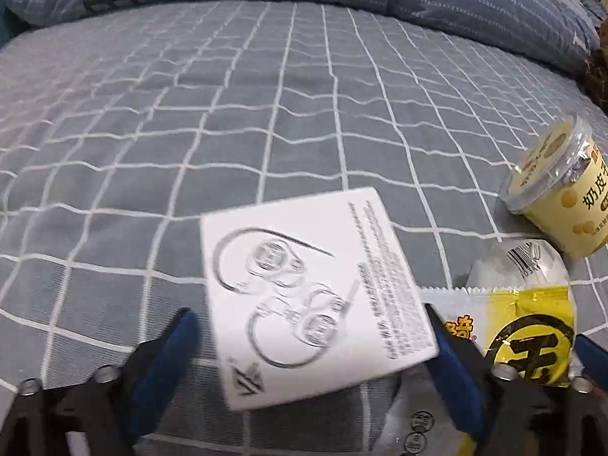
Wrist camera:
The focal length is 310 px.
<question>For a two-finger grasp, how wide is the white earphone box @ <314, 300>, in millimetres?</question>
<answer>68 mm</answer>
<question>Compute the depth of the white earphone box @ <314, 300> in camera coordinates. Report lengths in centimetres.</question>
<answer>9 cm</answer>
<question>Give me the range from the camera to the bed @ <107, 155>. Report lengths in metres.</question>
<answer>0.18 m</answer>
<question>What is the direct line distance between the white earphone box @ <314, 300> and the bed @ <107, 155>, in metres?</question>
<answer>0.18 m</answer>
